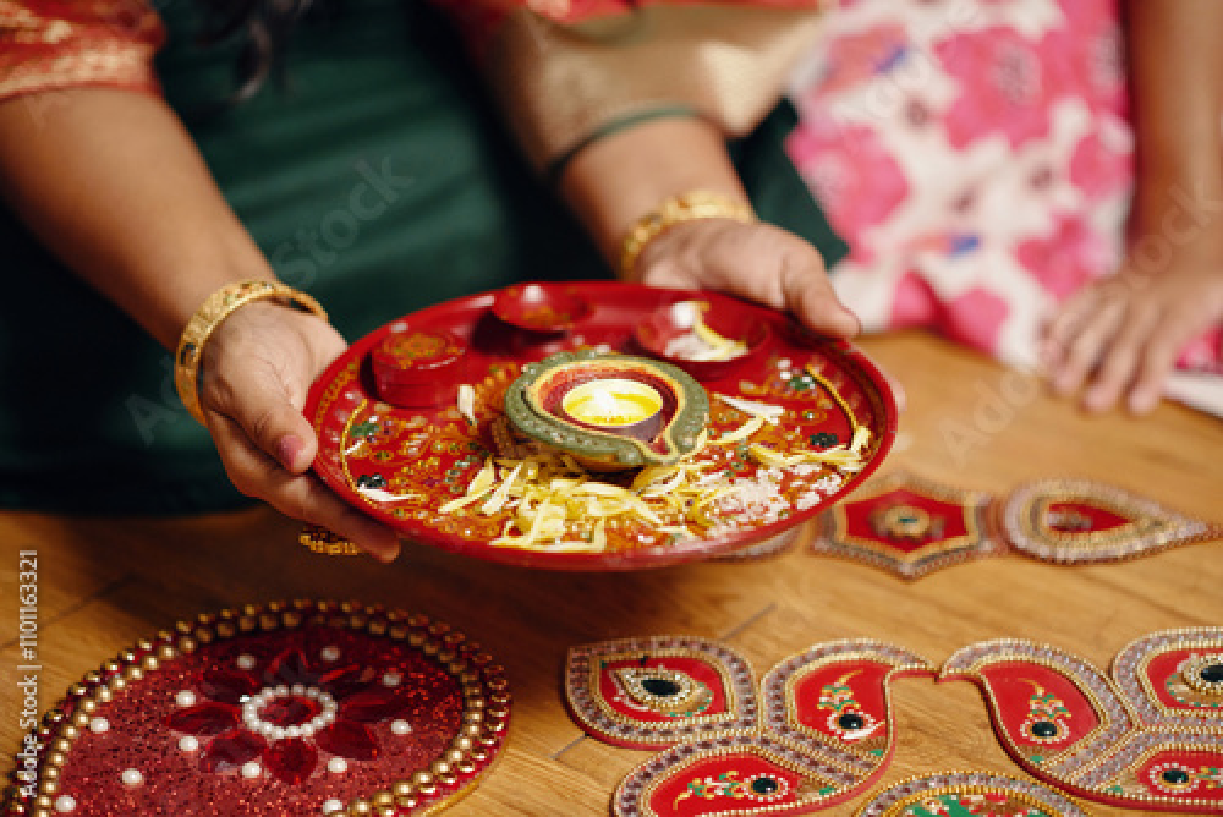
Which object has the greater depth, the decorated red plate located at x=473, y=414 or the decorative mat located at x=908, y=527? The decorative mat, by depth.
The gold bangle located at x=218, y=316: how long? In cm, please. I'd say 6.1 centimeters.
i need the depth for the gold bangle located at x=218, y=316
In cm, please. Around 81.2 centimeters.
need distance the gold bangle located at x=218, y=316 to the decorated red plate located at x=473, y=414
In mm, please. I get 121 millimeters.
